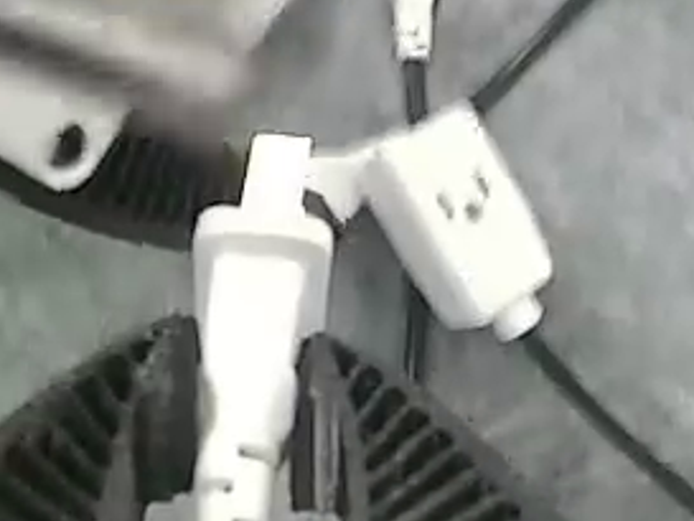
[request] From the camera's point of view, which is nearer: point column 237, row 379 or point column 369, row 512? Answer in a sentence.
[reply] Point column 369, row 512 is nearer the lens.
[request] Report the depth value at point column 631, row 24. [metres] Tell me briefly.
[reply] Approximately 0.328 m.
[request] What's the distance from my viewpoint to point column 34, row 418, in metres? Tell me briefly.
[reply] 0.111 m or so.
